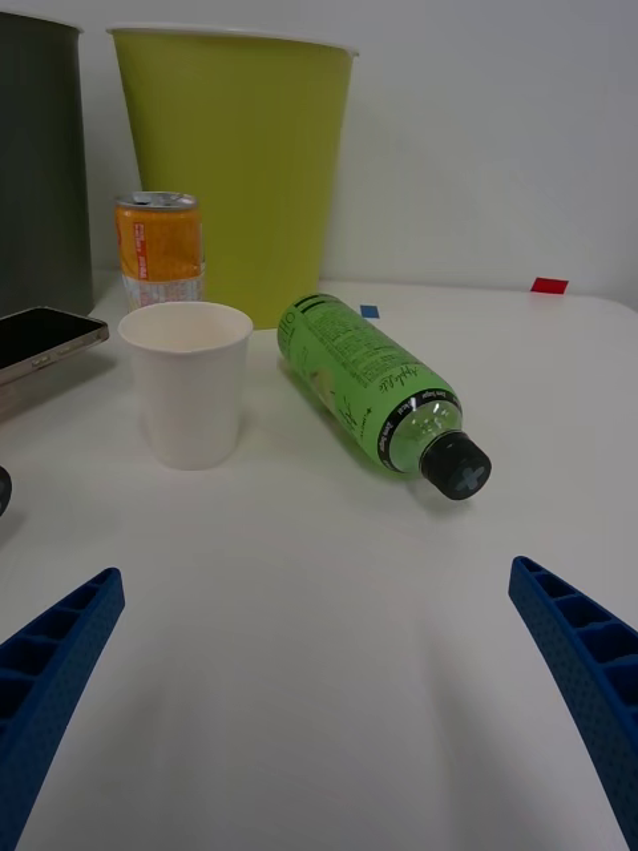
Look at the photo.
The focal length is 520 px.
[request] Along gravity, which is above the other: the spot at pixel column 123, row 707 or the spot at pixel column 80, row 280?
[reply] the spot at pixel column 80, row 280
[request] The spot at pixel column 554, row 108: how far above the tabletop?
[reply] 7.9 inches
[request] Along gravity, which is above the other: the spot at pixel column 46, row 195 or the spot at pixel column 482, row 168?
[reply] the spot at pixel column 482, row 168
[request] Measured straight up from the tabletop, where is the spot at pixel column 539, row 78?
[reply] 8.8 inches
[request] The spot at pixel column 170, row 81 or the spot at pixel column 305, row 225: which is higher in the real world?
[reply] the spot at pixel column 170, row 81
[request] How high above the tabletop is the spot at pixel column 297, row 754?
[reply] 0.0 inches
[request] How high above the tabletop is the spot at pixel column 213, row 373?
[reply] 2.6 inches
